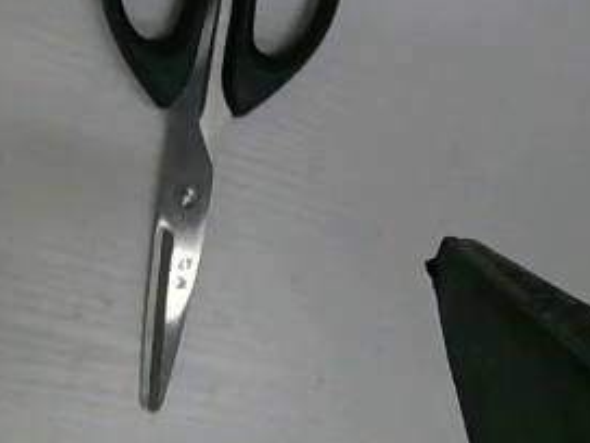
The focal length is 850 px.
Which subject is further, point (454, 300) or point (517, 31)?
point (517, 31)

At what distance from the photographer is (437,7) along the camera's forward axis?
24.6 centimetres

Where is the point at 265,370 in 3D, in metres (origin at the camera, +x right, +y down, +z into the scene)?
(-0.010, 0.047, 0.272)

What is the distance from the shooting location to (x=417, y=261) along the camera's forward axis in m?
0.276

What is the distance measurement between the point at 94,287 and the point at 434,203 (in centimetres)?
10.8

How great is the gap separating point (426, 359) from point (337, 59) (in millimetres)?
109

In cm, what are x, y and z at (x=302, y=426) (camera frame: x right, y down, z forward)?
(0.2, 6.7, 28.4)

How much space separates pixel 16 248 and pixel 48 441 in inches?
2.52

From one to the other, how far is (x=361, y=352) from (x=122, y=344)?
0.078 metres

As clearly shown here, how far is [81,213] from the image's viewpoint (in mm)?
233

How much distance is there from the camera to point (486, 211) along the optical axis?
0.277 m

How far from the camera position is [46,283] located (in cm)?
23.7

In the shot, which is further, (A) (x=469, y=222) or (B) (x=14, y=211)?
(A) (x=469, y=222)

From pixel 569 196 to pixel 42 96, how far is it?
0.172 metres

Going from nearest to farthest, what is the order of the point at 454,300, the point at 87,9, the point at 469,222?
the point at 454,300
the point at 87,9
the point at 469,222

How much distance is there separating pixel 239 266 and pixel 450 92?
82mm

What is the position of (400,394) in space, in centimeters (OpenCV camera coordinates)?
(3.5, 5.7, 29.2)

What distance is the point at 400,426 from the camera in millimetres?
297

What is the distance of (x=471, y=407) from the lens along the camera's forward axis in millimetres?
133

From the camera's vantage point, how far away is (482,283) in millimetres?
126

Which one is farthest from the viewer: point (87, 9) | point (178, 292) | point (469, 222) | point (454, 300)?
point (469, 222)

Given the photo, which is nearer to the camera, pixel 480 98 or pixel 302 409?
pixel 480 98

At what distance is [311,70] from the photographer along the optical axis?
0.240 meters
